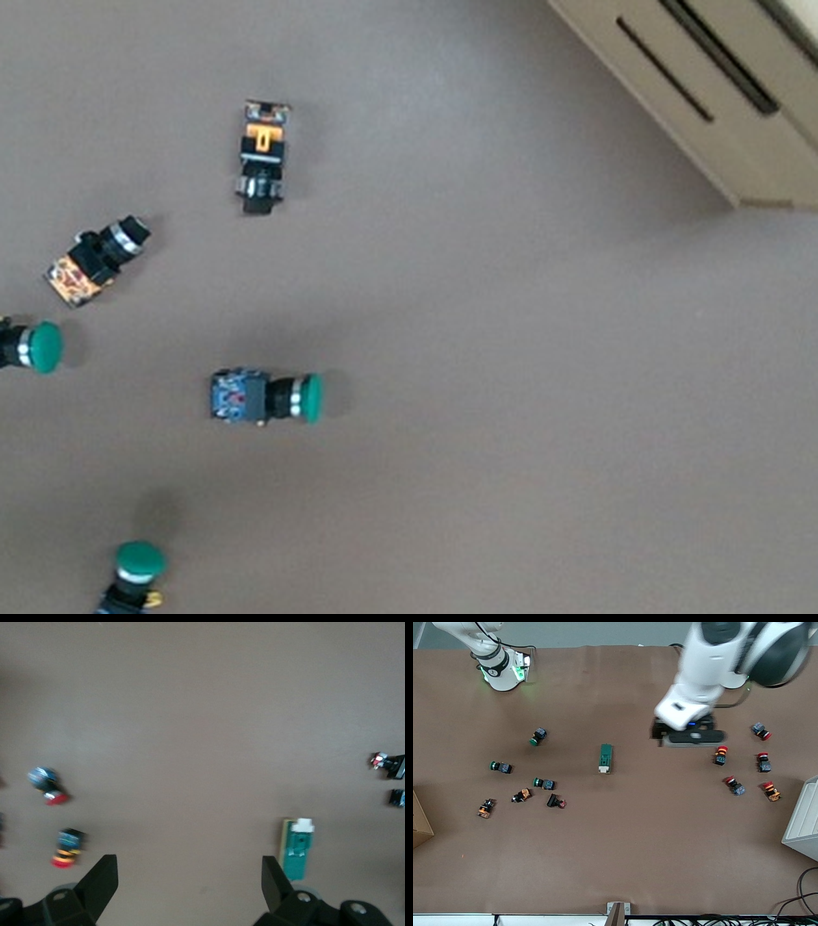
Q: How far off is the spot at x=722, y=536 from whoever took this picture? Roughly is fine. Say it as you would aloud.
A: Sixty-seven centimetres.
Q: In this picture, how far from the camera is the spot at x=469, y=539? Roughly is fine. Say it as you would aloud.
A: Sixty-six centimetres.
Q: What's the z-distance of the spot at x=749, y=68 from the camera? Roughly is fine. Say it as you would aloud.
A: Forty-four centimetres.
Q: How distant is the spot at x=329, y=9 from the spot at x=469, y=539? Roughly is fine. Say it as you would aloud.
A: Forty-one centimetres.
